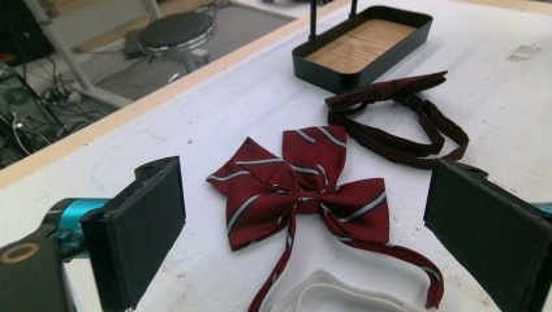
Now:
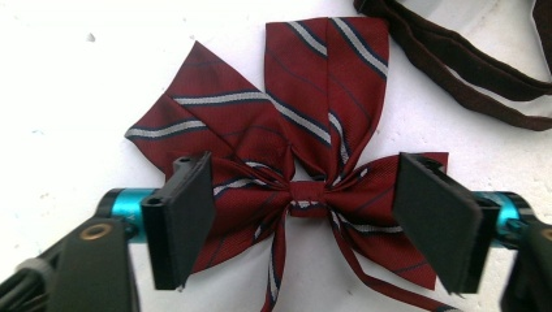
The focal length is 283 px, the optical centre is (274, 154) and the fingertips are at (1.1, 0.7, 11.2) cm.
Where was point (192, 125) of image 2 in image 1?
[243, 173]
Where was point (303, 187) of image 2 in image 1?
[304, 193]
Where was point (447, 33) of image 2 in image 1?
[374, 128]
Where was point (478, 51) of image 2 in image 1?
[390, 134]
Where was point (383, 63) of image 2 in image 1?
[344, 143]
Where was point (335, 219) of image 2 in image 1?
[323, 209]
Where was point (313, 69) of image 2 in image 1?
[308, 148]
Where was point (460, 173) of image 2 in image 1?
[395, 192]
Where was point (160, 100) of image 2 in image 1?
[227, 163]
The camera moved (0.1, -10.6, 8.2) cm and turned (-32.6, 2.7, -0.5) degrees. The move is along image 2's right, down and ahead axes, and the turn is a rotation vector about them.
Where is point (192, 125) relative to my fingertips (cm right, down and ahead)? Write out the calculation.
Same point in image 1: (243, 173)
Lens distortion: small
With the camera's turn undone = (243, 173) rotated by (32.6, -2.7, 0.5) degrees = (224, -2)
Disparity in y = -2 - 125 = -127 px
Pixels from centre = -2 - 154 = -156 px
Depth = (focal length * move down - pixels from centre * move ahead) / disparity = (283 * (-10.6) - (-156) * 8.2) / (-127) = (-2999.8 - (-1279.2)) / (-127) = -1720.6 / (-127) = 13.5 cm
Right of the camera = (x - centre x) * depth / focal length = (192 - 274) * 13.5 / 283 = -3.9 cm
Down from the camera = (y - centre y) * depth / focal length = (125 - 154) * 13.5 / 283 = -1.4 cm
From the fingertips = (right, down, depth) - fingertips = (-3.9, -1.4, 13.5) - (1.1, 0.7, 11.2) = (-5.0, -2.1, 2.3) cm
Between the fingers? no
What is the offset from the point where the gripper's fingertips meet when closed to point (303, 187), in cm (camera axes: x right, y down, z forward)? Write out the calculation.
Same point in image 1: (304, 193)
Lens distortion: small
With the camera's turn undone = (304, 193) rotated by (32.6, -2.7, 0.5) degrees = (293, 24)
Disparity in y = 24 - 187 = -163 px
Pixels from centre = 24 - 154 = -130 px
Depth = (focal length * move down - pixels from centre * move ahead) / disparity = (283 * (-10.6) - (-130) * 8.2) / (-163) = (-2999.8 - (-1066)) / (-163) = -1933.8 / (-163) = 11.9 cm
Right of the camera = (x - centre x) * depth / focal length = (303 - 274) * 11.9 / 283 = 1.2 cm
Down from the camera = (y - centre y) * depth / focal length = (187 - 154) * 11.9 / 283 = 1.4 cm
From the fingertips = (right, down, depth) - fingertips = (1.2, 1.4, 11.9) - (1.1, 0.7, 11.2) = (0.1, 0.7, 0.7) cm
Between the fingers? yes
